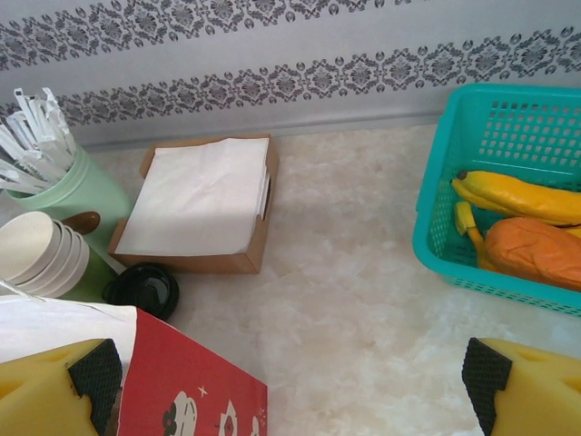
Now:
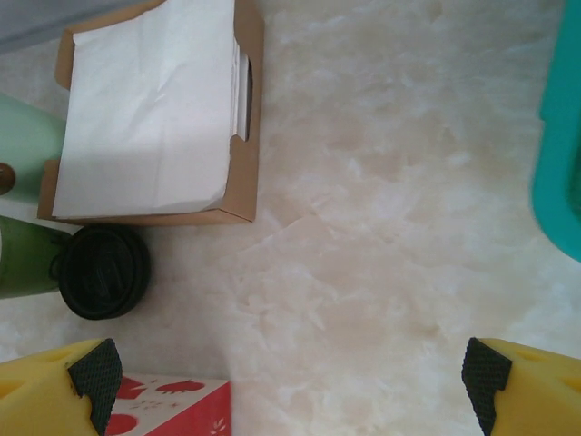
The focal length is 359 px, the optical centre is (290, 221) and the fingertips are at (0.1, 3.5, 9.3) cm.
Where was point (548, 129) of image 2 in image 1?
[419, 216]
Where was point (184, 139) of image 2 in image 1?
[224, 213]
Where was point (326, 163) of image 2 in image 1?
[310, 241]
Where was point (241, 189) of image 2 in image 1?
[257, 248]
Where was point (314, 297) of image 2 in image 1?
[295, 323]
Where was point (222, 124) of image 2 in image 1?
[251, 207]
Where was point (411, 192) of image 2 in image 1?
[361, 260]
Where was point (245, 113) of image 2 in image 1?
[264, 205]
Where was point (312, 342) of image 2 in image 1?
[291, 353]
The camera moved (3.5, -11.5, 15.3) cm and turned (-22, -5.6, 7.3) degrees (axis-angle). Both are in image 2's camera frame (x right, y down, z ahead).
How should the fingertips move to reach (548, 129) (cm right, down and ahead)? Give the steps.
Same point in image 1: (419, 216)
Lens distortion: small
With the camera's turn undone = (419, 216) rotated by (22, 5.6, -7.3) degrees = (464, 45)
Disparity in x = 464 - 548 = -84 px
Pixels from centre = 464 - 290 = 174 px
Depth = (focal length × move right - pixels from centre × move ahead) / disparity = (359 × 3.5 - 174 × 15.3) / (-84) = (1256.5 - 2662.2) / (-84) = -1405.7 / (-84) = 16.7 cm
Right of the camera ≈ 12.2 cm
Down from the camera ≈ -4.4 cm
From the fingertips = (right, down, depth) - fingertips = (12.2, -4.4, 16.7) - (0.1, 3.5, 9.3) = (12.1, -7.9, 7.4) cm
Would closing now pinch that exact spot? no
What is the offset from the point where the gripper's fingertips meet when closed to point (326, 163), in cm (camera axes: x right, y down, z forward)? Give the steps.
Same point in image 1: (310, 241)
Lens distortion: small
With the camera's turn undone = (310, 241) rotated by (22, 5.6, -7.3) degrees = (341, 93)
Disparity in y = 93 - 163 = -70 px
Pixels from centre = 93 - 221 = -128 px
Depth = (focal length × move down - pixels from centre × move ahead) / disparity = (359 × (-11.5) - (-128) × 15.3) / (-70) = (-4128.5 - (-1958.4)) / (-70) = -2170.1 / (-70) = 31.0 cm
Right of the camera = (x - centre x) × depth / focal length = (326 - 290) × 31.0 / 359 = 3.1 cm
Down from the camera = (y - centre y) × depth / focal length = (163 - 221) × 31.0 / 359 = -5.0 cm
From the fingertips = (right, down, depth) - fingertips = (3.1, -5.0, 31.0) - (0.1, 3.5, 9.3) = (3.0, -8.5, 21.7) cm
Would closing now pinch that exact spot? no
